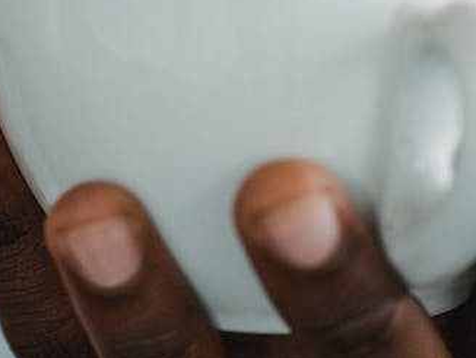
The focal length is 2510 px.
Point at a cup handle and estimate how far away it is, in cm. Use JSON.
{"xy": [451, 138], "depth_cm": 37.7}
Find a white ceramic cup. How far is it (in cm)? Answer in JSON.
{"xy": [301, 60], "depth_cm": 38.0}
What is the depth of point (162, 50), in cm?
38.5
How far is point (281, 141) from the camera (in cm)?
38.7
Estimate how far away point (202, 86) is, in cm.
38.5
